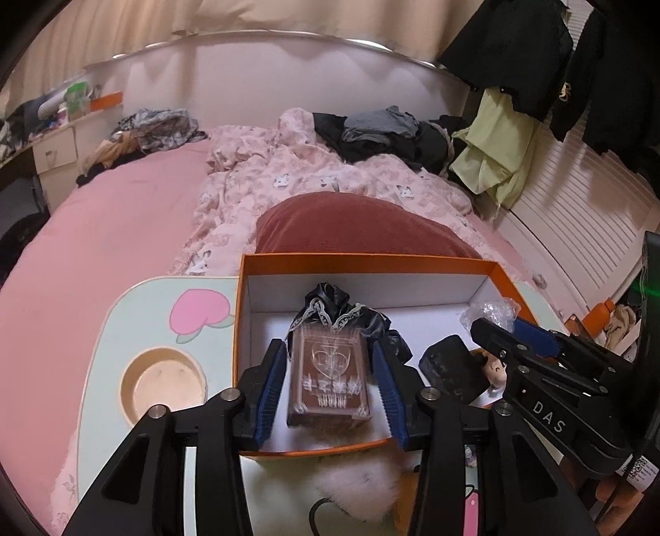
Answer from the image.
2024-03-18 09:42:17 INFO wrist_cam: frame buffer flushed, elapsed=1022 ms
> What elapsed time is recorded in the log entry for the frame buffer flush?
1022 ms
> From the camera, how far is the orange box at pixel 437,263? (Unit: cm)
20.4 cm
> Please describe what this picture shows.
Black robotic gripper fingers are positioned before an open container holding several small items on a pale table, with a pink bed and assorted clothing in the background.
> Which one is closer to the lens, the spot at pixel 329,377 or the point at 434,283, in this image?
the spot at pixel 329,377
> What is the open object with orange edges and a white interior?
A box
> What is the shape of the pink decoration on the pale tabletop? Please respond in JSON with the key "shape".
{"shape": "heart"}
